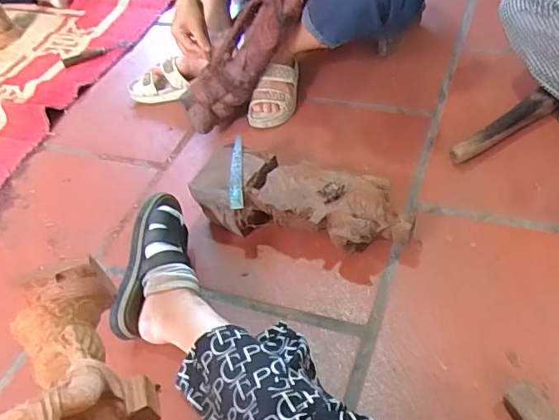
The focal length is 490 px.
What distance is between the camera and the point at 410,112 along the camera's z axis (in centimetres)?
102.9

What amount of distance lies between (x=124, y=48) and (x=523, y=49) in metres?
1.021

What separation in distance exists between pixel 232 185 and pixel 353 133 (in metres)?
0.302

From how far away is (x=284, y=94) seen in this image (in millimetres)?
1073

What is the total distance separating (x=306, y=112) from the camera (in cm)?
109.0

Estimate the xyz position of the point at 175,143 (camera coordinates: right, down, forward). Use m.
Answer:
(-0.217, -0.143, 1.114)

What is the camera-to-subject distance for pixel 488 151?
2.860 ft

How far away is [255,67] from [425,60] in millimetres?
398

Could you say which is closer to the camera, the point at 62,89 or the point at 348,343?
the point at 348,343

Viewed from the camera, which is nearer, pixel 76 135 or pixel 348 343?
pixel 348 343

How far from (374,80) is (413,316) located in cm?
59.4

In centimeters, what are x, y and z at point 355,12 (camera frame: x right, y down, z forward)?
(12.9, -32.6, 81.0)

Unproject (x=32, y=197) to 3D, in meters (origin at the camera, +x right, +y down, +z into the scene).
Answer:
(-0.487, -0.024, 1.082)

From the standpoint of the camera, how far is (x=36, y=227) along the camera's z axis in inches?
40.36

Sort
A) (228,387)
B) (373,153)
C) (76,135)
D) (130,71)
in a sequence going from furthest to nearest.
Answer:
(130,71)
(76,135)
(373,153)
(228,387)

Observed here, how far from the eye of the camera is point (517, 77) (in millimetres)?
1021

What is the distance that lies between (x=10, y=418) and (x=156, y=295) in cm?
34.6

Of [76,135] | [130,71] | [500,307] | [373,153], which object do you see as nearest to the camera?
[500,307]

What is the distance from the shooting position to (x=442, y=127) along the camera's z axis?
964mm

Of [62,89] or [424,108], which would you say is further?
[62,89]

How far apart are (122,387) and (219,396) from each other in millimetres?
152

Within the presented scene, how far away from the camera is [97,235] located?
3.258 ft

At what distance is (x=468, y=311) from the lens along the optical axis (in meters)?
0.713
